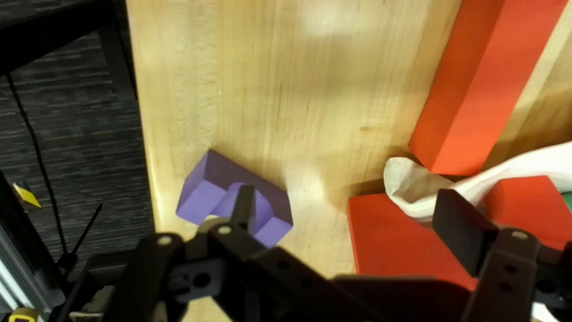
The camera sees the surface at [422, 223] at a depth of 25 cm.
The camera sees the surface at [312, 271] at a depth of 9 cm.
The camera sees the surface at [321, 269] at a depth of 33 cm.
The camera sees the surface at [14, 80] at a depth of 114 cm.
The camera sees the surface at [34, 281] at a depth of 41 cm.
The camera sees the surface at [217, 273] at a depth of 11 cm.
